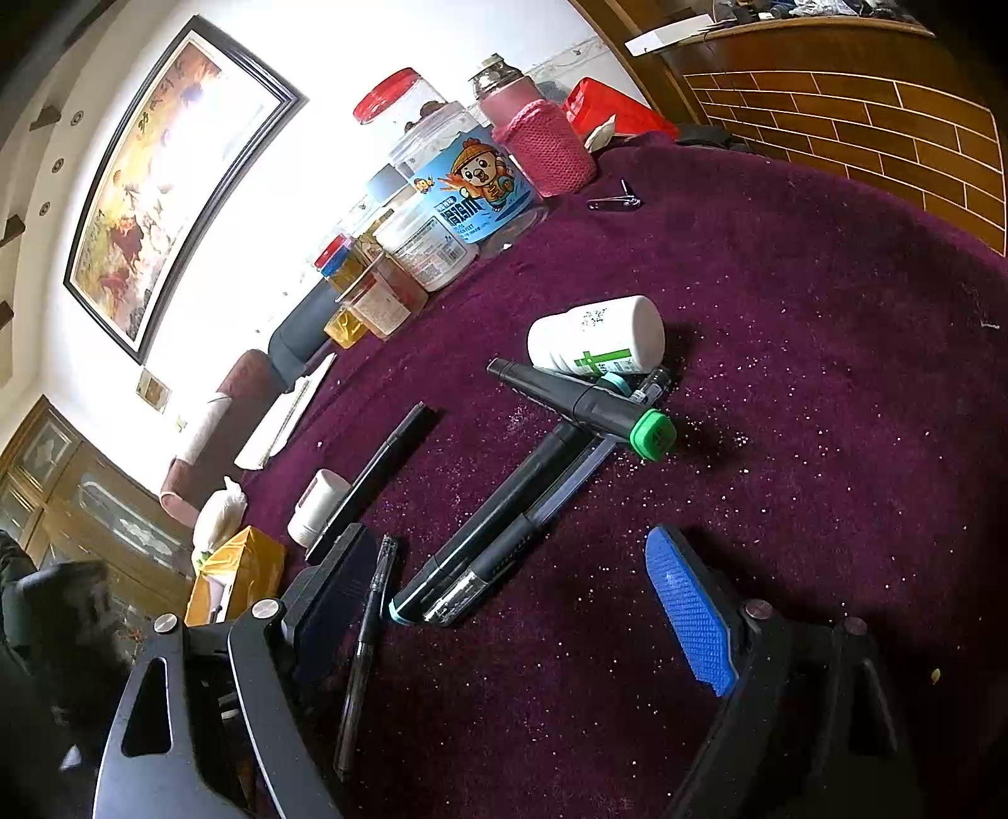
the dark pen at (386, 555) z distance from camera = 197 mm
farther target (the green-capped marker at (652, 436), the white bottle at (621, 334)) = the white bottle
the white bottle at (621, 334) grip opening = 31 mm
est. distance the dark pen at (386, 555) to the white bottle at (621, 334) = 163 mm
